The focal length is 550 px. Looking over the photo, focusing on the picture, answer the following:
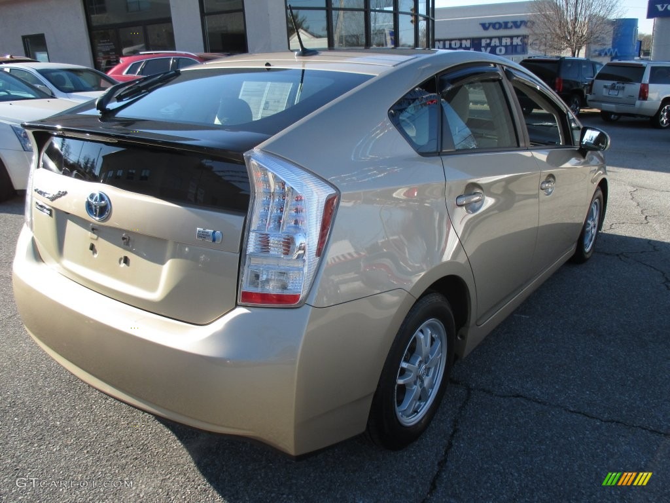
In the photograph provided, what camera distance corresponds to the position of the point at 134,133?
6.70ft

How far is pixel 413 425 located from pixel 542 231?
1.57m

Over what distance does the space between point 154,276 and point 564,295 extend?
3.23m

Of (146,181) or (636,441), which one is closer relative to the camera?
(146,181)

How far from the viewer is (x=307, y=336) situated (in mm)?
1806

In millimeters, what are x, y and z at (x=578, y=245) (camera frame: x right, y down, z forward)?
(2029, -46, 4578)

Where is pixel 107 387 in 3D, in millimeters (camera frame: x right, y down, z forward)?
(-894, 534, 2162)

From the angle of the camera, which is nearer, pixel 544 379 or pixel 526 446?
pixel 526 446

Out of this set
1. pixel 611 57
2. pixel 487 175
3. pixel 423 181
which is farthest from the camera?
pixel 611 57

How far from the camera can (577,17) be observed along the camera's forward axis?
99.9ft

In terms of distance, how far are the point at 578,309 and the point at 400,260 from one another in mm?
2388

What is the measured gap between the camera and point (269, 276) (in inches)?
71.9

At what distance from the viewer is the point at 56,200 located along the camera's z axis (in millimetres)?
2332

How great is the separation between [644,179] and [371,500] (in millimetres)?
7850

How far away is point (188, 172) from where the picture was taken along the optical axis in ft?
6.38

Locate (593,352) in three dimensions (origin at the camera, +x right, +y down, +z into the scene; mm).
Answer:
(1569, 613, 3336)

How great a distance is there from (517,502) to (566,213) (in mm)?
2195

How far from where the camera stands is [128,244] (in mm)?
2092

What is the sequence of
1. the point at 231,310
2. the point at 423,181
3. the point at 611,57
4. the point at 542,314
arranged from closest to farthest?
the point at 231,310
the point at 423,181
the point at 542,314
the point at 611,57

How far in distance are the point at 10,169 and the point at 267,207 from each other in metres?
5.98

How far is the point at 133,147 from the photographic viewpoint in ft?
6.79

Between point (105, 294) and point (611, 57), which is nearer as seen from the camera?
point (105, 294)

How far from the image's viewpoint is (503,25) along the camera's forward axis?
46.2 metres
